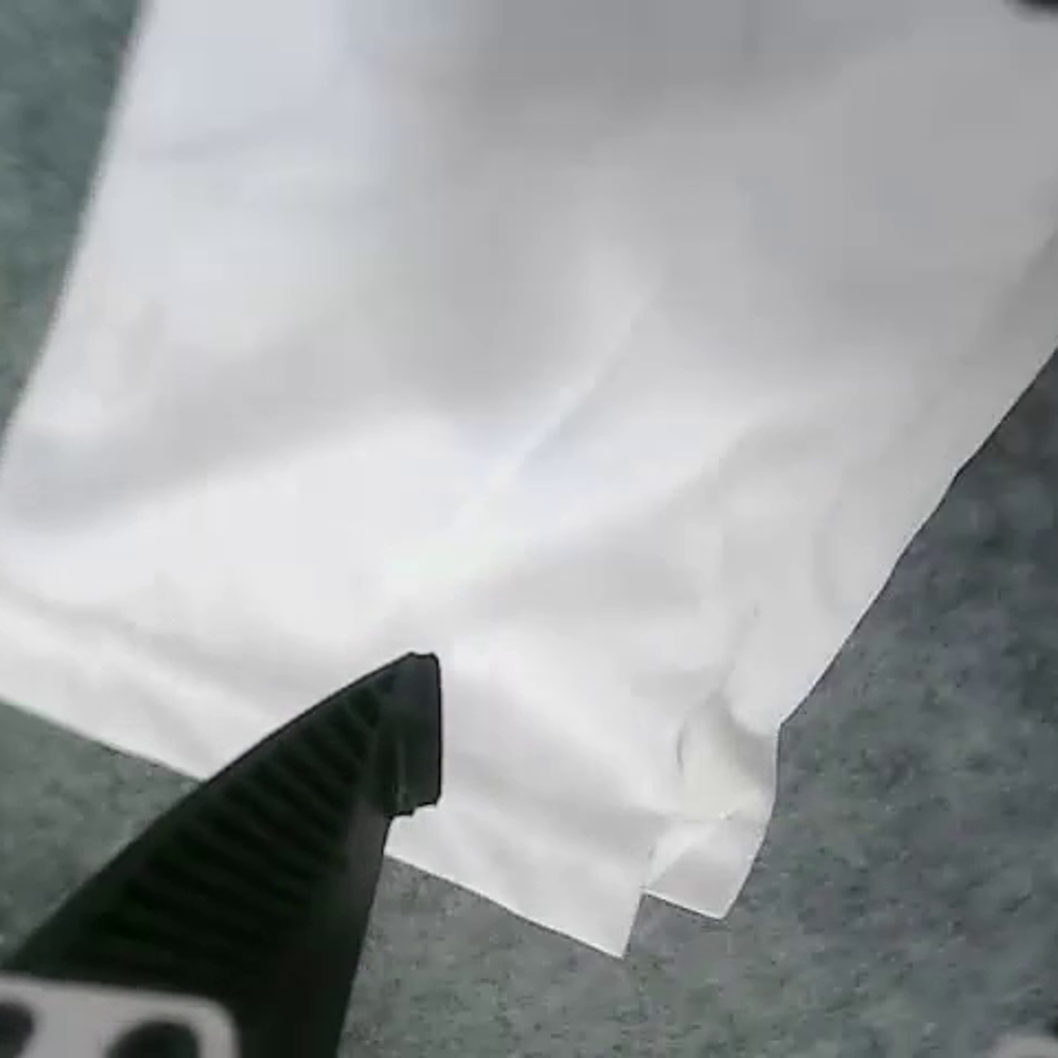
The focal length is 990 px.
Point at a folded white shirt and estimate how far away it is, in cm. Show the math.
Location: (536, 419)
Opposite edges: (94, 193), (928, 517)
Span in pixels = √((928 - 94)² + (517 - 193)²) = 895 px
Physical span ≈ 16.4 cm
Distance = focal length × physical span / span in pixels = 990 × 16.4 / 895 = 18.1 cm
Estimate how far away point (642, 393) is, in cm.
18.2
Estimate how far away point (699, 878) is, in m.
0.214
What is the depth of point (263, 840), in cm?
9.6
